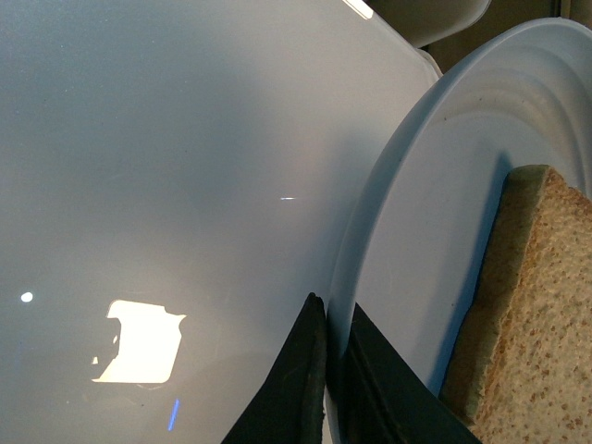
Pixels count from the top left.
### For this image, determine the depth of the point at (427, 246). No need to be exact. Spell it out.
Thirteen centimetres.

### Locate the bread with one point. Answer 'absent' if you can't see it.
(527, 315)

